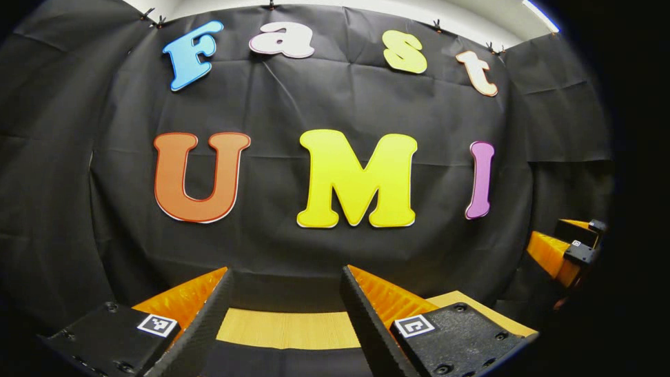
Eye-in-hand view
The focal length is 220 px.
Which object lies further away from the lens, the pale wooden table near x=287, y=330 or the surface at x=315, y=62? surface at x=315, y=62
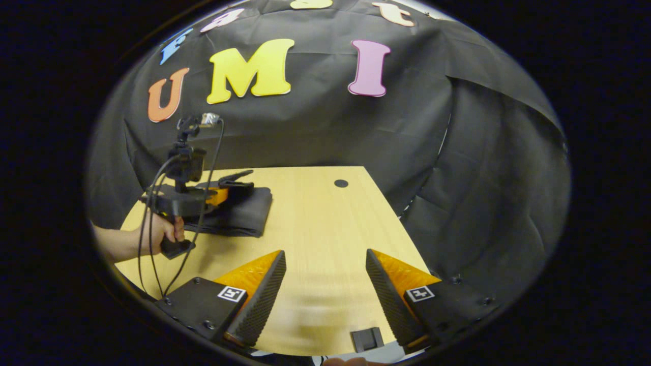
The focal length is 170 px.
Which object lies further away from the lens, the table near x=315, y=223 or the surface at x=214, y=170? surface at x=214, y=170
